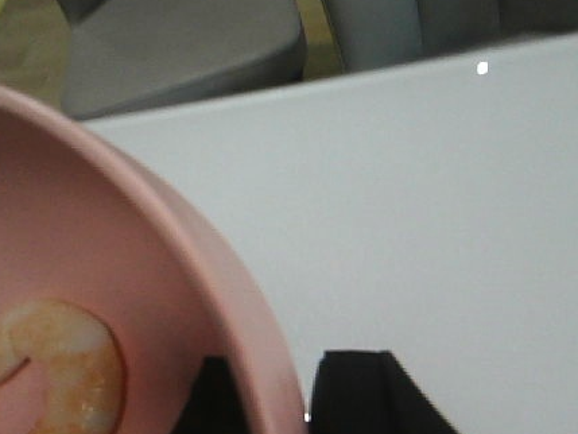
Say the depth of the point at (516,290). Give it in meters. 0.386 m
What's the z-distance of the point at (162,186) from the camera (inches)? 3.9 in
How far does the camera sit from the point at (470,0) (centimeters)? 97.7 cm
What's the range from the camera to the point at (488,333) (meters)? 0.373 m
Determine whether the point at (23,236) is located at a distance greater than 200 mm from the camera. No
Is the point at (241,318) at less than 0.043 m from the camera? No
